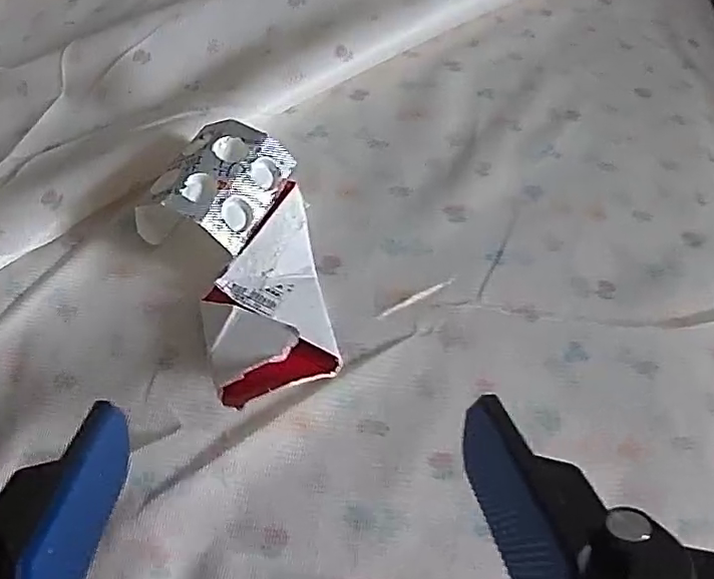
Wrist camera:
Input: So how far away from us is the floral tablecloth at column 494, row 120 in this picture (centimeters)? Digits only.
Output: 23.6
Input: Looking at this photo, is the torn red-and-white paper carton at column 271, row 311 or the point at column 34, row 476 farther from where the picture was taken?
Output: torn red-and-white paper carton at column 271, row 311
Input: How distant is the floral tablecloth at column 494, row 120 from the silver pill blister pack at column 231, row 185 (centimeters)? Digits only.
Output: 11.5
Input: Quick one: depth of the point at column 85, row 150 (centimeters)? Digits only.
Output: 20.5
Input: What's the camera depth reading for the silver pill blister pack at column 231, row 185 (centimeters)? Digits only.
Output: 18.0
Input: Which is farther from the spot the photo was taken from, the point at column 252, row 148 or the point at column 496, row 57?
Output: point at column 496, row 57
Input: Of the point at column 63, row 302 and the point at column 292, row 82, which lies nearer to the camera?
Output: point at column 63, row 302
